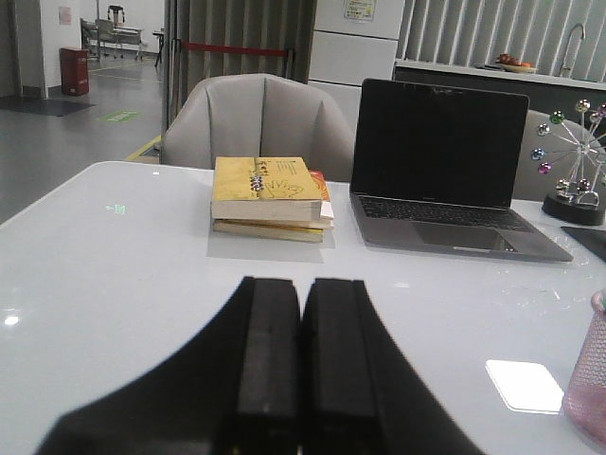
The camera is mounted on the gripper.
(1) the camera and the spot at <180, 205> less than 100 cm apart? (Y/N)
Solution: Y
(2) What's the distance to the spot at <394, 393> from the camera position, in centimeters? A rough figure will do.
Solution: about 8 cm
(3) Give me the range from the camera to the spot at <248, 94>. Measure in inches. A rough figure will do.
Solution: about 47 in
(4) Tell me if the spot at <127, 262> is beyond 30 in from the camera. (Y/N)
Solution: N
